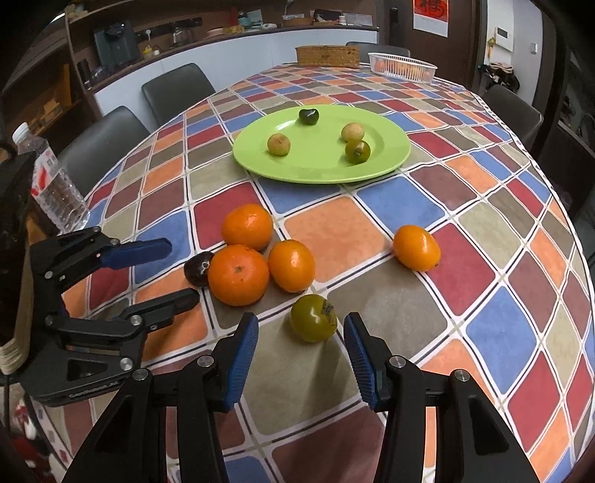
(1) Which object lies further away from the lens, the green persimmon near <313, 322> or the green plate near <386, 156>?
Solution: green plate
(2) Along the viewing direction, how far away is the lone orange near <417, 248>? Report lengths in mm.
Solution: 141
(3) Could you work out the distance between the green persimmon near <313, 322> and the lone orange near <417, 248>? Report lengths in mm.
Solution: 85
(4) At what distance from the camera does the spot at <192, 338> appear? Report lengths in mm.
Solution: 142
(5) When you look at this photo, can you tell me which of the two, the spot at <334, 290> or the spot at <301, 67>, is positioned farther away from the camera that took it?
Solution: spot at <301, 67>
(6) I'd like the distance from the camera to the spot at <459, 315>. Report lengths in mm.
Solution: 133
